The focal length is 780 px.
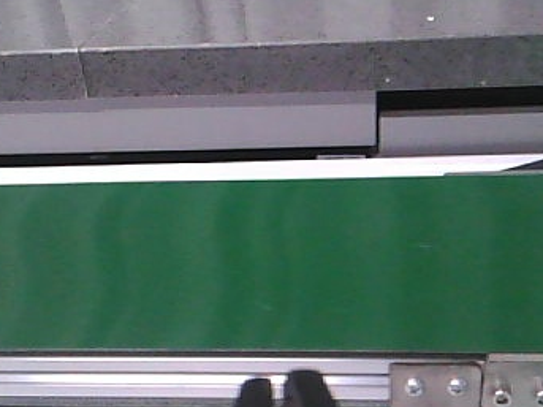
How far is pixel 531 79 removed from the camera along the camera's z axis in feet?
1.867

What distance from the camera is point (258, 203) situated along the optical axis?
407 millimetres

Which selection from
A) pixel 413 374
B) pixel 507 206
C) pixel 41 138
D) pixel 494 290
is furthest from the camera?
pixel 41 138

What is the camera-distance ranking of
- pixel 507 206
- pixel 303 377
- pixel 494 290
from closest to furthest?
pixel 303 377 → pixel 494 290 → pixel 507 206

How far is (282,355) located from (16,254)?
0.154 m

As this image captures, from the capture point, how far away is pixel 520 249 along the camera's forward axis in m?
0.352

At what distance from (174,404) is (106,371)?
31 mm

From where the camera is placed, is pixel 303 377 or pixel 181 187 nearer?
pixel 303 377

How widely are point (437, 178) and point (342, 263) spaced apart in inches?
3.83

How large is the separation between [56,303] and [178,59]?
29.3cm

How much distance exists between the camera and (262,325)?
1.031 ft

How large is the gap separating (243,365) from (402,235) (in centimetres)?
11.3

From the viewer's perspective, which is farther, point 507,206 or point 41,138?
point 41,138

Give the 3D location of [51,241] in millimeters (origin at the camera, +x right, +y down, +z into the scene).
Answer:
(-109, 19, 386)

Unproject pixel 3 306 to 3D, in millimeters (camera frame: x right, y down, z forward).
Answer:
(-115, 44, 337)

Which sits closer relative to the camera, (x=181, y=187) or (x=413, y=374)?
(x=413, y=374)

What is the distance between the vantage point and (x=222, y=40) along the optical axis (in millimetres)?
591

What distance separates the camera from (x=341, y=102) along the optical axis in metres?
0.606

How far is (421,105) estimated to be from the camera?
1.997 ft

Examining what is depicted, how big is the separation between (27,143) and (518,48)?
0.394 m

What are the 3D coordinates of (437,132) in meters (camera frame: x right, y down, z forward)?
(0.131, -0.056, 0.614)

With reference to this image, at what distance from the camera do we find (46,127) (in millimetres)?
641

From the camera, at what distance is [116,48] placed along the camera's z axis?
0.592 metres
